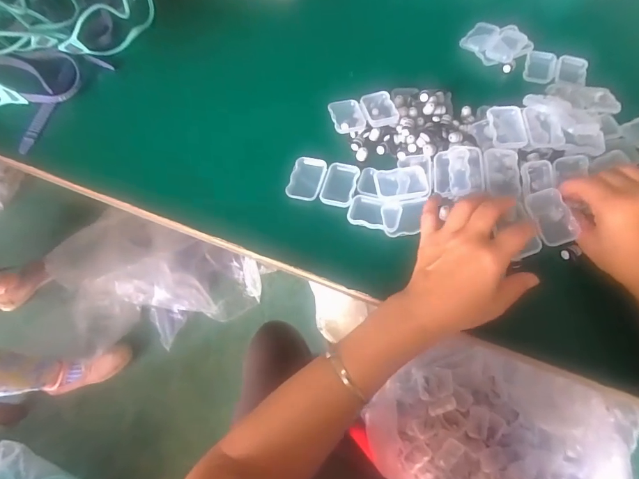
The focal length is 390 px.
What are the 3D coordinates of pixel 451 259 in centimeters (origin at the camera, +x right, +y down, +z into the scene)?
(11.3, 1.7, 32.6)

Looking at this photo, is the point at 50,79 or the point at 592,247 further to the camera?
the point at 50,79

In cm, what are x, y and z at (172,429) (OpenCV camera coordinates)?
(-38.5, 50.4, 105.1)

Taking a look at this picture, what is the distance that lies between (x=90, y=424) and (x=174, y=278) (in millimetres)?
435

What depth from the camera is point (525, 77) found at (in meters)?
0.506

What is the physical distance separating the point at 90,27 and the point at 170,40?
0.107 metres

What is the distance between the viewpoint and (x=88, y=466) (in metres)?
1.042

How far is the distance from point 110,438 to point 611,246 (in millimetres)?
1190

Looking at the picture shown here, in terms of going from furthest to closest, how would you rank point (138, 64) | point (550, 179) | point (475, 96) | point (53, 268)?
point (53, 268) > point (138, 64) > point (475, 96) > point (550, 179)

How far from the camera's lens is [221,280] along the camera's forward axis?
45.53 inches

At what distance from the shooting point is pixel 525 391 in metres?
0.806

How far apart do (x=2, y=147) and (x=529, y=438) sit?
3.503ft

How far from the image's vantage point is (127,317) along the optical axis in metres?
1.078

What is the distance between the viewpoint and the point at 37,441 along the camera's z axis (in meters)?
1.061

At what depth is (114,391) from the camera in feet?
3.479

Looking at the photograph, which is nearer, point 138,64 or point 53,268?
point 138,64

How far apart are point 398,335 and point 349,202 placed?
0.558ft

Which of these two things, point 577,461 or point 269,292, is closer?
point 577,461

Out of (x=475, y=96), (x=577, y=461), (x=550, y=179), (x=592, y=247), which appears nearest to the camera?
(x=592, y=247)

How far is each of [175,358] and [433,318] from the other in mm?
945

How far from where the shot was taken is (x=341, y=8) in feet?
2.052

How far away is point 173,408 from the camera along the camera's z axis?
1060 millimetres

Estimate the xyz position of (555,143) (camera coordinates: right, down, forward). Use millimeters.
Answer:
(263, -107, 420)
